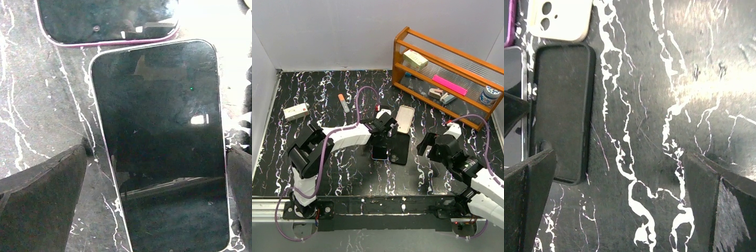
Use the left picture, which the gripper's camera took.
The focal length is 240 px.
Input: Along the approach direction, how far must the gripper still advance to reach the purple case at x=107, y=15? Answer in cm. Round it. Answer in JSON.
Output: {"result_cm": 3}
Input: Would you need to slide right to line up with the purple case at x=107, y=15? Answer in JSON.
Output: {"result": false}
